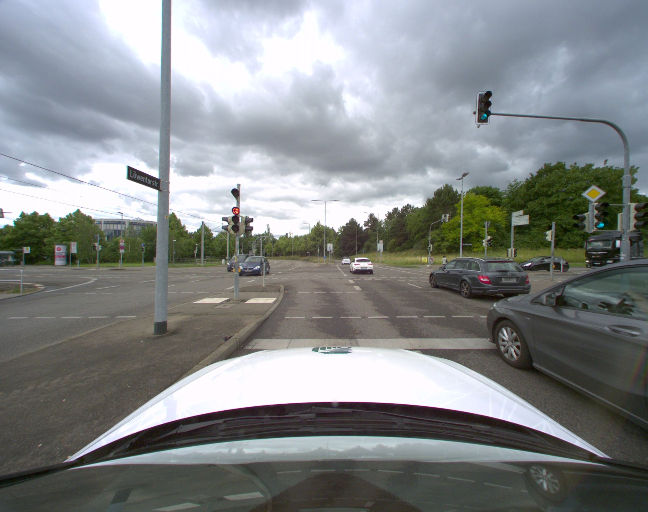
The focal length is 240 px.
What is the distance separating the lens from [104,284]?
14.0m

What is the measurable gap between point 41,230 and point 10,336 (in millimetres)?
74328

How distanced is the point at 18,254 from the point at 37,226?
21.7 feet

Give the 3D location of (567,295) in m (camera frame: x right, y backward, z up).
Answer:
(2.47, -2.51, -0.42)

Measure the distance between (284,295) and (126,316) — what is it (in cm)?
471

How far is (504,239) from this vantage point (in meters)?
45.4

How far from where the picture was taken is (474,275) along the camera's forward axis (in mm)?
8146

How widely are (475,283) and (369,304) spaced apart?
12.2ft

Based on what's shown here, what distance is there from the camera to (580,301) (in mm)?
2450

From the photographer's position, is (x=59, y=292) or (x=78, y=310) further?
(x=59, y=292)

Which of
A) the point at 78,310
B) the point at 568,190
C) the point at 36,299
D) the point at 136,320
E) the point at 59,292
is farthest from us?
the point at 568,190

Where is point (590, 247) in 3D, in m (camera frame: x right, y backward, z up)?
(25.06, -23.17, 0.67)

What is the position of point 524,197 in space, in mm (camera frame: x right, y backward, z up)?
(38570, -47841, 11100)

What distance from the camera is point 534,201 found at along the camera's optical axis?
148ft

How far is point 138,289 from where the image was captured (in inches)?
463

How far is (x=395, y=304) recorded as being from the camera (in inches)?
294

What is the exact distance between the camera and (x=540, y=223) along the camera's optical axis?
141 feet

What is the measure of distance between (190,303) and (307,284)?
6.04 meters

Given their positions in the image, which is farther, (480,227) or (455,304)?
(480,227)

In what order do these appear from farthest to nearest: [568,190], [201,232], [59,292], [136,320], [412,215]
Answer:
[201,232]
[412,215]
[568,190]
[59,292]
[136,320]

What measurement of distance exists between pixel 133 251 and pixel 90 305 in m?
47.4

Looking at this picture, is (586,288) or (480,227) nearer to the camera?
(586,288)

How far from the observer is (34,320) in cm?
589
